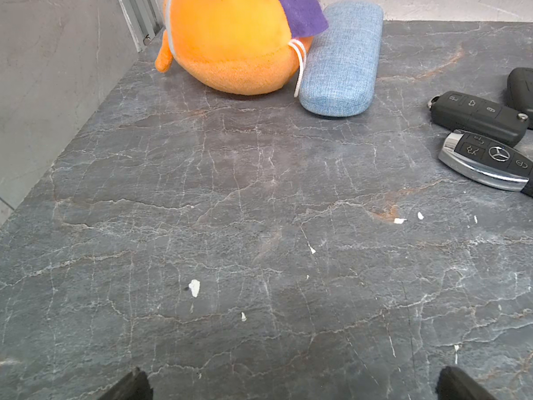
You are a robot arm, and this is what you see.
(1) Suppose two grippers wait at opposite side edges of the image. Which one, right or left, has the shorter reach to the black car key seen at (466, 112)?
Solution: Right
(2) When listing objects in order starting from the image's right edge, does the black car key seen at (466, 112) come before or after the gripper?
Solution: Before
